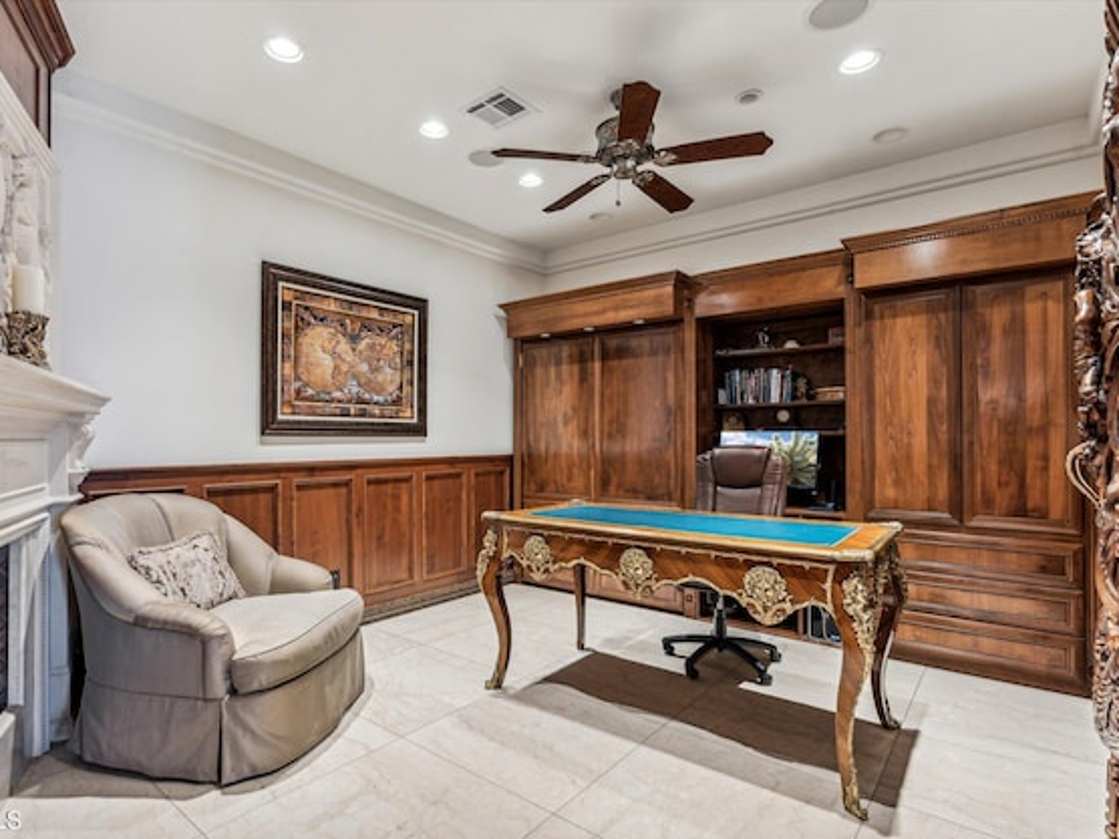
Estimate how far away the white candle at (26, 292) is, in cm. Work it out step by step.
Edges: (28, 264), (28, 313)
Physical size ≈ 16.6 cm
Size in pixels = 313 - 264 = 49 px
Focal length ≈ 590 px
Depth = focal length × physical size / size in pixels = 590 × 16.6 / 49 = 199.9 cm
